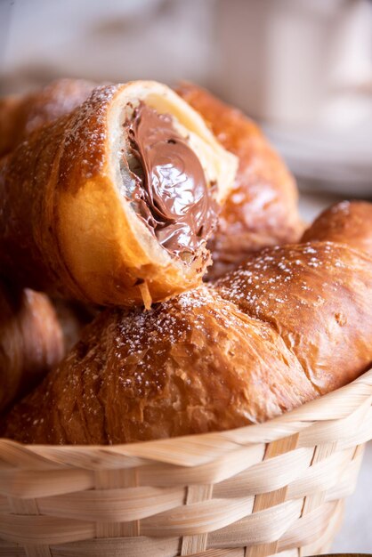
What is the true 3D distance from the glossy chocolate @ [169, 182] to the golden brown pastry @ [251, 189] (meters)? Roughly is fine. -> about 0.08 m
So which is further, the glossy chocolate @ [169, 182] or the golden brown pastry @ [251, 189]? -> the golden brown pastry
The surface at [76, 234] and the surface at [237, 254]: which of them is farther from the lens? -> the surface at [237, 254]
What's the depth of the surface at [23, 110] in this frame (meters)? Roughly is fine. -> about 0.40 m
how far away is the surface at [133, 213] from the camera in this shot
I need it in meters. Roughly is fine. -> about 0.28 m
